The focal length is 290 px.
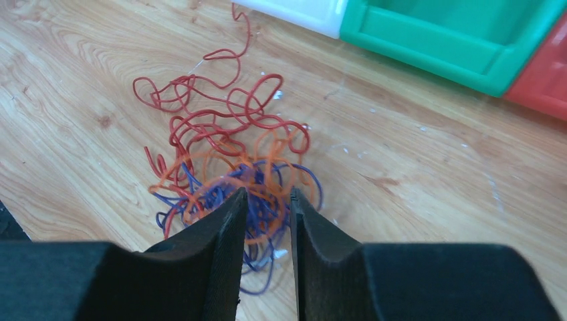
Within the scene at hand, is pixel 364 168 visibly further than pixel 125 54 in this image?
No

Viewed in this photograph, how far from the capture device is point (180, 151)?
0.799ft

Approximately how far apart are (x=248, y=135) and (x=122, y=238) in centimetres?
13.1

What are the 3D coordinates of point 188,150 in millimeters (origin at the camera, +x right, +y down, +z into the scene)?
(-78, -7, 245)

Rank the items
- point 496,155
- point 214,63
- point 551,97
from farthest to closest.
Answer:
point 214,63
point 496,155
point 551,97

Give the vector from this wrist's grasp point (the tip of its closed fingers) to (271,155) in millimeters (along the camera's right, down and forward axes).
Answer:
(-1, -22, 71)

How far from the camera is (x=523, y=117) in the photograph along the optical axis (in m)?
0.202

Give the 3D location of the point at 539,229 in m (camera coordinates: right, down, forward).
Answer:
(0.159, 0.044, 0.175)

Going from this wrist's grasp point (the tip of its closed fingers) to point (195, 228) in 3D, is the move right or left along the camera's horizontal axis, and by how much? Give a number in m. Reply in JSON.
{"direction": "left", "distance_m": 0.022}

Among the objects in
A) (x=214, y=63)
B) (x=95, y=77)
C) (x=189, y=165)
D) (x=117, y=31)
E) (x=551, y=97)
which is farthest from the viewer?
(x=117, y=31)

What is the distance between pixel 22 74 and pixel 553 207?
51.6 centimetres

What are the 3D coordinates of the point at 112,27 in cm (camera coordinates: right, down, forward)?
(-19.8, -15.4, 33.5)

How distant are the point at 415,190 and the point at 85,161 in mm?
285

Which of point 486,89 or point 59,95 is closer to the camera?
point 486,89

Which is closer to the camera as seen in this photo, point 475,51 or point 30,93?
point 475,51

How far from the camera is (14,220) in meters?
0.258

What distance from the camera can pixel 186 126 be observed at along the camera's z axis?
0.840ft

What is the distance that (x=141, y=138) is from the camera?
26.4 cm

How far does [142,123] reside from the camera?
0.270 meters

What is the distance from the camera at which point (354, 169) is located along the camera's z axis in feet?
0.697

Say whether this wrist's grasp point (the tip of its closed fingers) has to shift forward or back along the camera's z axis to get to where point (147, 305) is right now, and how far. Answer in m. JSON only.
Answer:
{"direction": "back", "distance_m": 0.105}

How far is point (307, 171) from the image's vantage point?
0.707 feet

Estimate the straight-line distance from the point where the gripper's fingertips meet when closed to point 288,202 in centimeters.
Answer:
6.2

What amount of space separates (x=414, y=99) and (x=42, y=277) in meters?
0.241

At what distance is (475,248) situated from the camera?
3.4 centimetres

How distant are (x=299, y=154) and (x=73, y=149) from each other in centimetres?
22.1

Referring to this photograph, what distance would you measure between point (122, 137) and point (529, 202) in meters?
0.324
